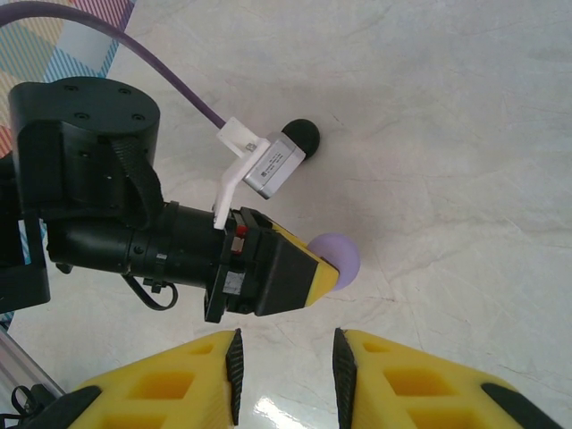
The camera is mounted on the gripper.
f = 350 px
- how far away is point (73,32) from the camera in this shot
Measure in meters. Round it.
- 0.67 m.
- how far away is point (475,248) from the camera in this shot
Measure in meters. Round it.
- 0.29 m.
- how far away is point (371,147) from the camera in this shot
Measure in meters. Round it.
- 0.36 m.
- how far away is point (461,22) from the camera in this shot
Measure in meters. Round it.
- 0.34 m.
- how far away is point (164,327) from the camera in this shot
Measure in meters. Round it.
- 0.44 m.
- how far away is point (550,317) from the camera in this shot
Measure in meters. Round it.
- 0.25 m.
